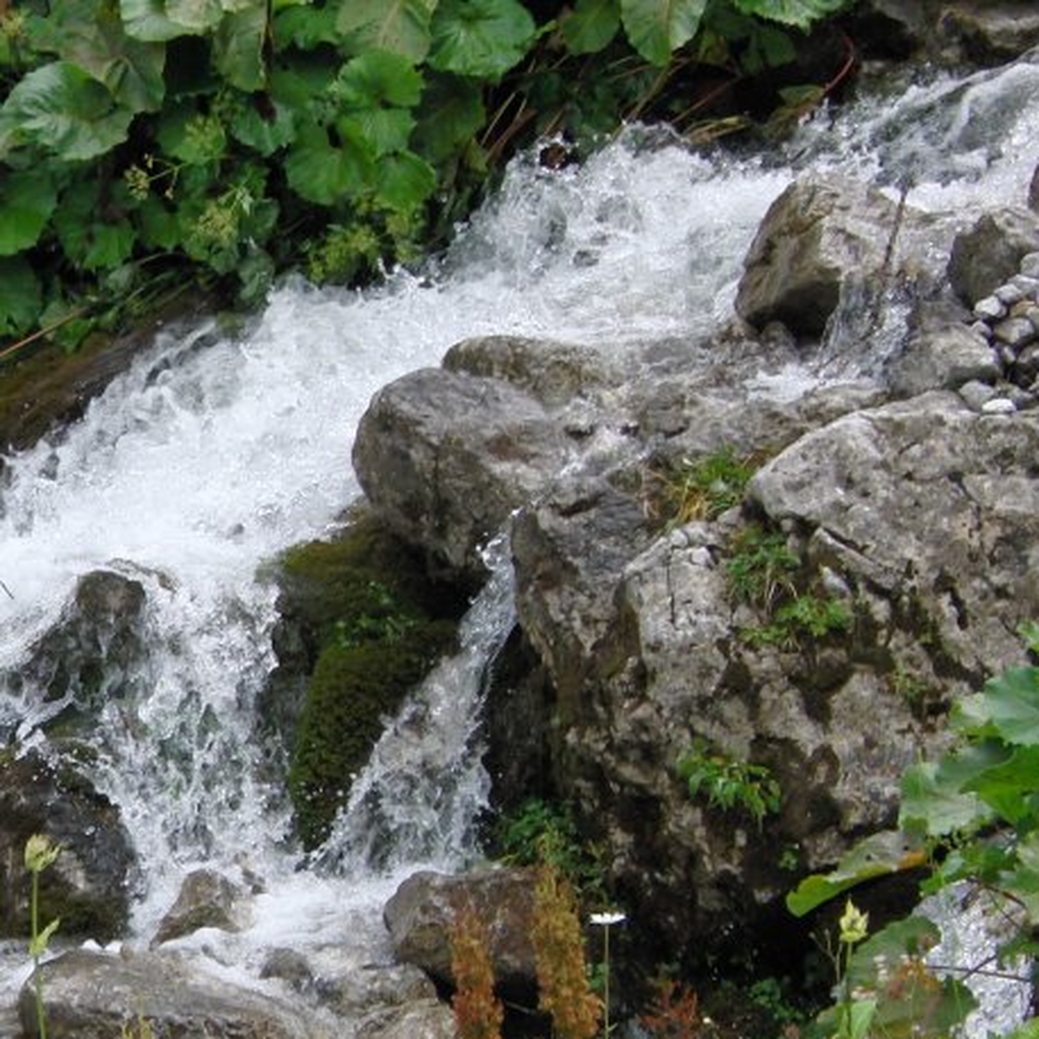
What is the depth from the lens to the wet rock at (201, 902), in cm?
1129.7
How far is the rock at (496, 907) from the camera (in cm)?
1038.3
